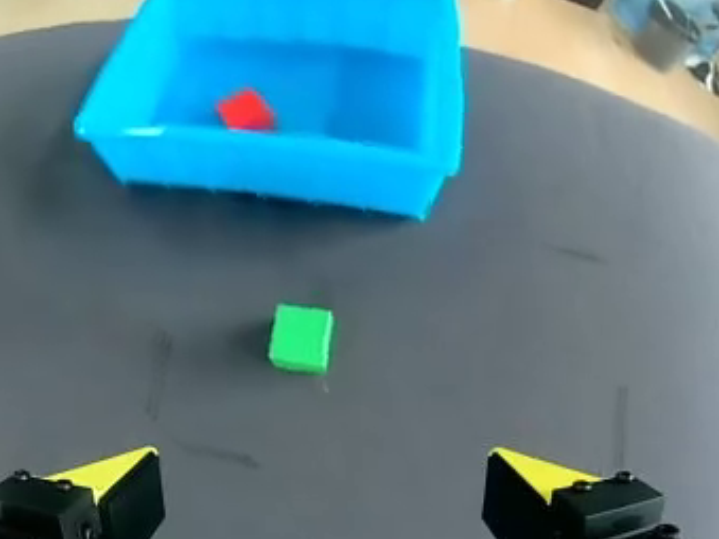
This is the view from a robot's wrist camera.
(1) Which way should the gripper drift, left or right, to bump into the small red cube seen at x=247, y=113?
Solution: left
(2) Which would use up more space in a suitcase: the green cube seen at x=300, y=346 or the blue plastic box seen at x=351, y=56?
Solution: the blue plastic box
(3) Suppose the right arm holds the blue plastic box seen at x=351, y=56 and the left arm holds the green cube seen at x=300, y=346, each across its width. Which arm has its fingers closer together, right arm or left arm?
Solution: left arm
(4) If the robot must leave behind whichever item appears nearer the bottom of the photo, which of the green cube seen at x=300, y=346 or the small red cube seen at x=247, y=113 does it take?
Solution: the small red cube
